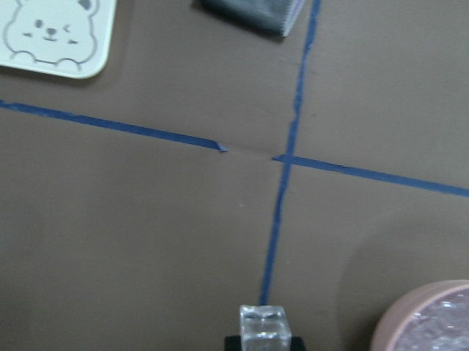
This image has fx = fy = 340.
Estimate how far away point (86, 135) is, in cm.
40.4
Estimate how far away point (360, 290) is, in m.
0.397
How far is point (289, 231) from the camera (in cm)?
40.0
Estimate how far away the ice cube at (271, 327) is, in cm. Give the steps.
Real span ≈ 2.5 cm
Opposite edges: (240, 327), (289, 327)
Span in pixels = 289 - 240 = 49 px
Depth = focal length × real span / span in pixels = 340 × 2.5 / 49 = 17.3 cm
